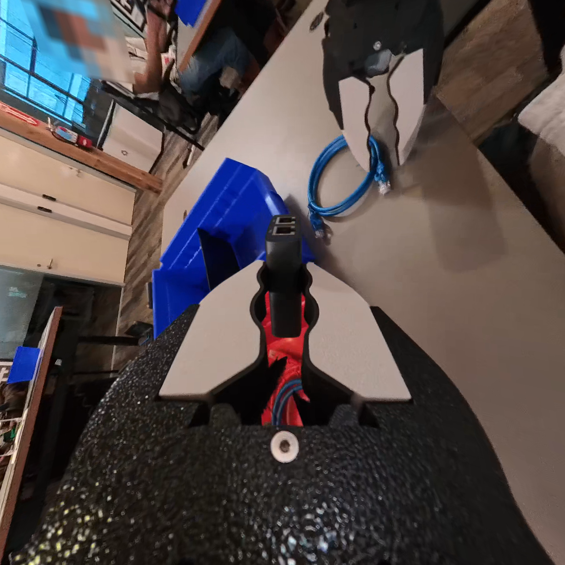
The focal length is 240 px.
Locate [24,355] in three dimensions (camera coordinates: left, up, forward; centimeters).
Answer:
(158.1, -44.5, 145.5)

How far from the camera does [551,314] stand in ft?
0.56

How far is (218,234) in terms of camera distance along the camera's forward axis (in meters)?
0.46

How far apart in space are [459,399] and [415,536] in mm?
36

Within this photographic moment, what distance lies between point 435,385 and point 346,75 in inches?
10.53

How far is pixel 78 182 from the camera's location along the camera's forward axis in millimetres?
4070

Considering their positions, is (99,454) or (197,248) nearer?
(99,454)

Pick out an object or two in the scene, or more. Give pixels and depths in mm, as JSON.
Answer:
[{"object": "black switch", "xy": [282, 259], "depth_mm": 114}, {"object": "red bin", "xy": [284, 354], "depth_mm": 318}]

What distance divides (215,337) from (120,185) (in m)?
5.90

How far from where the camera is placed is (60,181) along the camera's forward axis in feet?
12.66

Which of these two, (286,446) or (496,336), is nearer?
(286,446)

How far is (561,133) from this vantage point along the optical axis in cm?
15.4

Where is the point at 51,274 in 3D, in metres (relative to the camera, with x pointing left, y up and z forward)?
(3.137, 0.110, 3.221)

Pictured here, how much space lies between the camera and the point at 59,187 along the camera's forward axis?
3.81m

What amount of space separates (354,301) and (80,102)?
5.84 metres

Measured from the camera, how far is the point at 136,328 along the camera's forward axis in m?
0.57

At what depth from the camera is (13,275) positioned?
117.91 inches

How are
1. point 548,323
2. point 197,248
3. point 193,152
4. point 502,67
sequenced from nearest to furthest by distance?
point 548,323, point 197,248, point 502,67, point 193,152
